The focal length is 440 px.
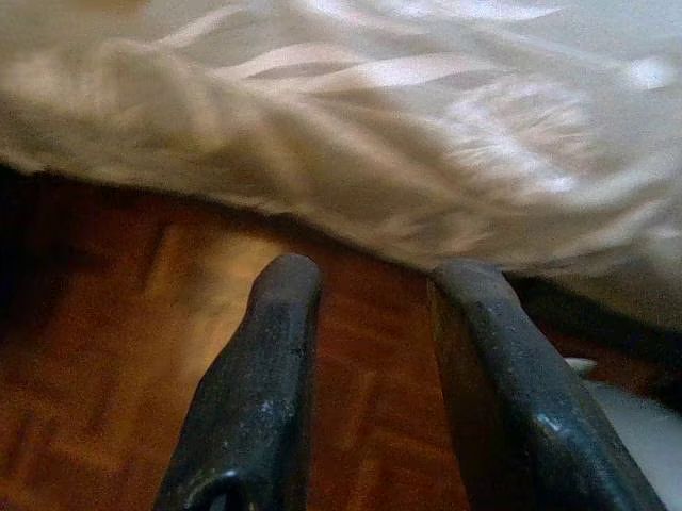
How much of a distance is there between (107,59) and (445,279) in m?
0.322

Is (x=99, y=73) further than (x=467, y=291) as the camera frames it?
Yes

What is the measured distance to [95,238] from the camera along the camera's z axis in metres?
0.830

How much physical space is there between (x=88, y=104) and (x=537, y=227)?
33.4cm

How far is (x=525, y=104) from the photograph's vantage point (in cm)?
26.8

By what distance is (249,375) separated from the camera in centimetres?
6.1

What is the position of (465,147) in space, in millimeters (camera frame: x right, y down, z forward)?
(80, -68, 273)

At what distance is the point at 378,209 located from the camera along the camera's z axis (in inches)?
12.23

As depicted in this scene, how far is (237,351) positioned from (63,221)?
93.4 centimetres

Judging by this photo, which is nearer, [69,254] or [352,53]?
[352,53]

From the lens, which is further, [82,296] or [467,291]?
[82,296]

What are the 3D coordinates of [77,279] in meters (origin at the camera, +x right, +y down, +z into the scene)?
(-0.500, 0.048, 0.829)

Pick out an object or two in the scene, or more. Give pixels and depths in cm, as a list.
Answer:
- floor (96, 352): 80.8 cm

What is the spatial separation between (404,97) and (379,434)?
558mm

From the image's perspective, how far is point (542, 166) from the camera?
26.7 centimetres

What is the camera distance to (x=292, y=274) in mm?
91

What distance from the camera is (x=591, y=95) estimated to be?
0.864 feet

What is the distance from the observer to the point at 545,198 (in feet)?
0.884
